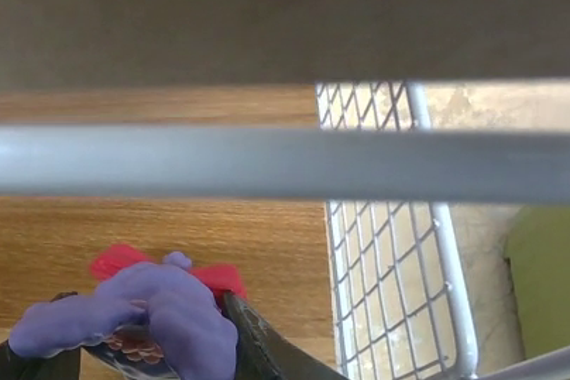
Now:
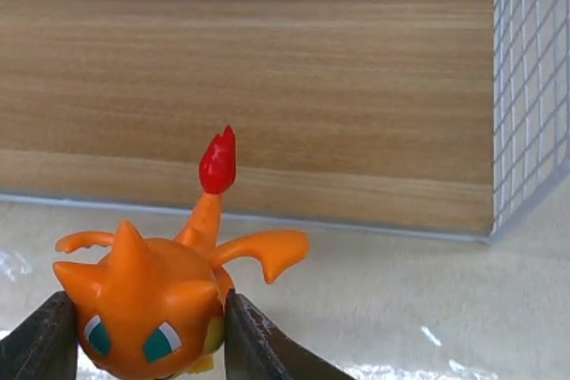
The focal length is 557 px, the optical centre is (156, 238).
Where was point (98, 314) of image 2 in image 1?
moved
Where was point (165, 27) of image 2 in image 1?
hidden
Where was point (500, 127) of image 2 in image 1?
out of view
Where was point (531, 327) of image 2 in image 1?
out of view
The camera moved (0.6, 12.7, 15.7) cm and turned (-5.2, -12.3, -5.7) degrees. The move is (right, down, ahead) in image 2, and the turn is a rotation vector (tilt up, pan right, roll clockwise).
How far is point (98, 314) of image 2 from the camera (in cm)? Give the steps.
Same point in image 1: it moved, so can't triangulate
Estimated depth ≈ 12.9 cm
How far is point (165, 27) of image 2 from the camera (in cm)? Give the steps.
Same point in image 1: hidden, so can't triangulate
Estimated depth ≈ 28.0 cm
